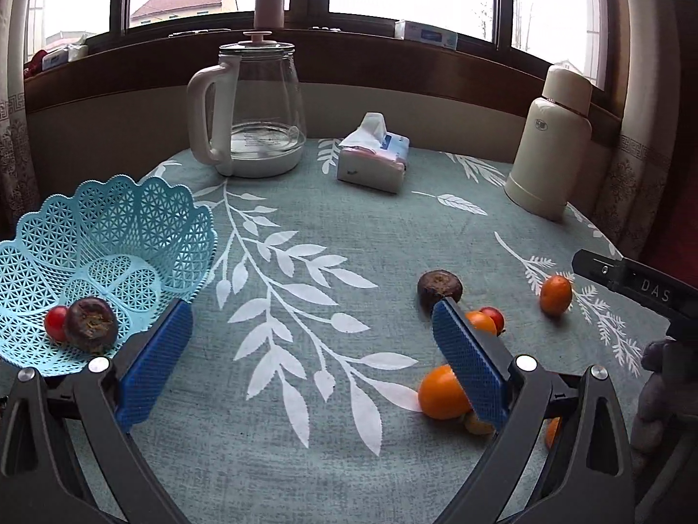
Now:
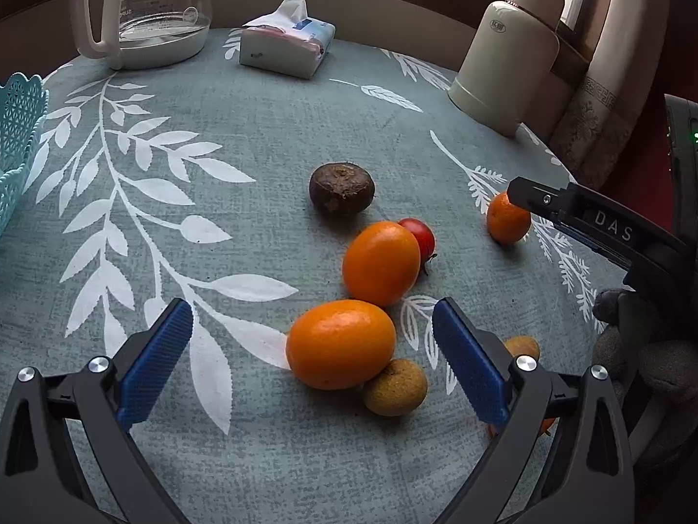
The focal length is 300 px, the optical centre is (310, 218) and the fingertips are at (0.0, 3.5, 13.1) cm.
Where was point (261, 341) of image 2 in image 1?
[398, 394]
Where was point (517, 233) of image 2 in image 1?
[563, 306]
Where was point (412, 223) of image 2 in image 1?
[489, 310]
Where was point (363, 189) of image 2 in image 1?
[456, 289]
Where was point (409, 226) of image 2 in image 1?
[487, 312]
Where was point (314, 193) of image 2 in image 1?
[423, 295]
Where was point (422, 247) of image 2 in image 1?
[497, 326]
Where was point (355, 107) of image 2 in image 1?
[438, 218]
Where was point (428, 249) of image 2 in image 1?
[500, 327]
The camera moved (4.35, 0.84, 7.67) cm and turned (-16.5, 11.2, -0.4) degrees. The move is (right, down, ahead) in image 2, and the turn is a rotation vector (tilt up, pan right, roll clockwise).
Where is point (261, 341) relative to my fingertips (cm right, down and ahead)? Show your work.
Same point in image 1: (398, 394)
Lens distortion: too large to triangulate
Depth by eye ≈ 12.5 cm
Right of the camera ≈ -2.2 cm
Down from the camera ≈ 5.5 cm
From the fingertips = (right, down, depth) - fingertips = (-2.2, 5.5, 12.5) - (0.0, 3.5, 13.1) = (-2.2, 2.0, -0.6) cm
Is that point where the fingertips would close? no
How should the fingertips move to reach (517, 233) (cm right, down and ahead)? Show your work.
Same point in image 1: (563, 306)
Lens distortion: too large to triangulate
Depth by eye ≈ 18.3 cm
Right of the camera ≈ 15.4 cm
Down from the camera ≈ 1.1 cm
From the fingertips = (right, down, depth) - fingertips = (15.4, 1.1, 18.3) - (0.0, 3.5, 13.1) = (15.4, -2.4, 5.2) cm
Is that point where the fingertips would close? no
